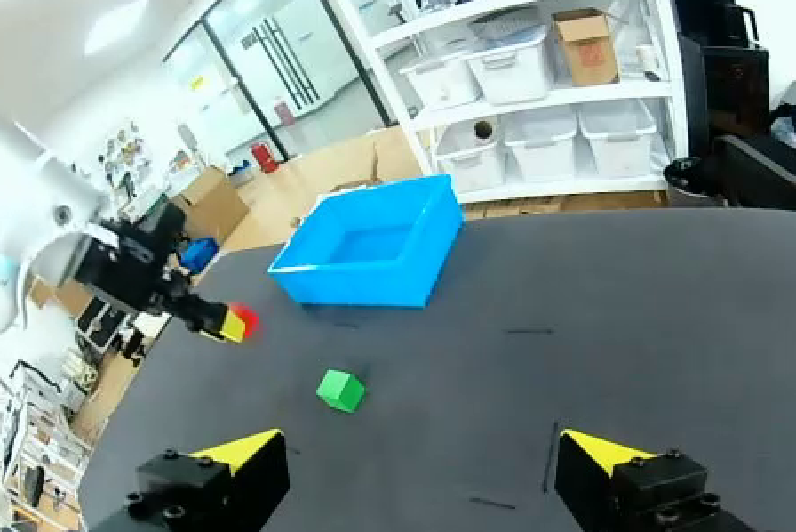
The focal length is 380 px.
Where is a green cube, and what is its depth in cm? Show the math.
Location: (343, 394)
Opposite edges: (322, 381), (364, 402)
Size in pixels = sqrt((364 - 322)^2 + (402 - 381)^2) = 47 px
Real size: about 4.5 cm
Distance = focal length * real size / size in pixels = 380 * 4.5 / 47 = 36.4 cm
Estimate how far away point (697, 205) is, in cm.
102.1
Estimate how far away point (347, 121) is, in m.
3.46
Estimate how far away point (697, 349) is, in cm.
25.5
